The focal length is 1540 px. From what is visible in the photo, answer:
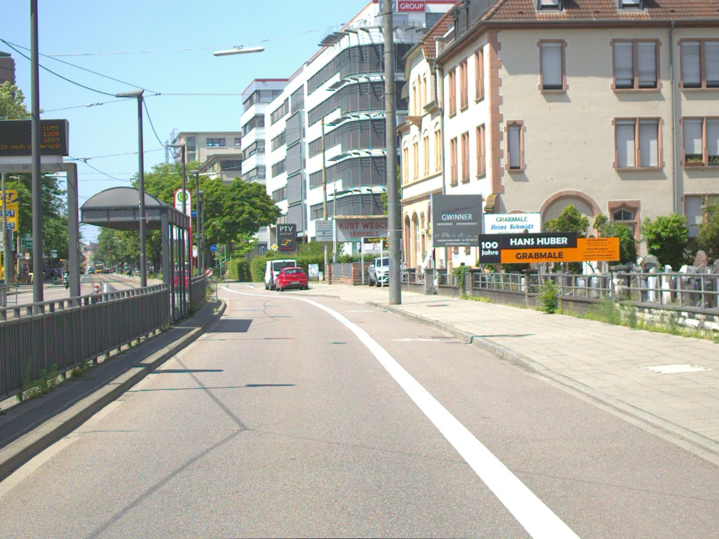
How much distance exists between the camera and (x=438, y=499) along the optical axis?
9763 mm

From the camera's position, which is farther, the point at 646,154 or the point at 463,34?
the point at 463,34

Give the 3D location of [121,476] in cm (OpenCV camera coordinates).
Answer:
(-167, 144, 1075)

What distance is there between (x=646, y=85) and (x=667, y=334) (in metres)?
41.0

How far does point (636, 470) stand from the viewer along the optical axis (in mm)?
11072

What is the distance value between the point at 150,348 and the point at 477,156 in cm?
4894

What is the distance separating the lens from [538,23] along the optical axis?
65.0 m

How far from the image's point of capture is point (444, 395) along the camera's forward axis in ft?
56.4

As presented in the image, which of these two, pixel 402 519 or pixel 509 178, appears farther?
pixel 509 178

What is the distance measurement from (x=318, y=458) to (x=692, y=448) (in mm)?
3126

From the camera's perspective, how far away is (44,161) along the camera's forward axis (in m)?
20.1

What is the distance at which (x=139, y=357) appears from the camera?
22227mm

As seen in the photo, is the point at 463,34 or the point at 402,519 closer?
the point at 402,519

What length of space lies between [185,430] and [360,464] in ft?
9.35

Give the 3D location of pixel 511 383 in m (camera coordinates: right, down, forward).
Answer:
(1.90, 1.41, 19.25)

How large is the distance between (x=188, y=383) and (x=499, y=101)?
48.5 m

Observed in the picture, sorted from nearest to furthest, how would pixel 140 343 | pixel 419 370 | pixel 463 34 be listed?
pixel 419 370 → pixel 140 343 → pixel 463 34

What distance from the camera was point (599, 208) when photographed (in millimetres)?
65785

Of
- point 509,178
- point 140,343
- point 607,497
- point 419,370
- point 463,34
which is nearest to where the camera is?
point 607,497

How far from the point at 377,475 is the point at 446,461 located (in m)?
1.02

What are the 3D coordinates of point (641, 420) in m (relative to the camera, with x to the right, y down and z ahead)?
(2.67, 1.42, 14.60)

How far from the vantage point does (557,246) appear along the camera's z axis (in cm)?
5232

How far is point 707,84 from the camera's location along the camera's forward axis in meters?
66.2
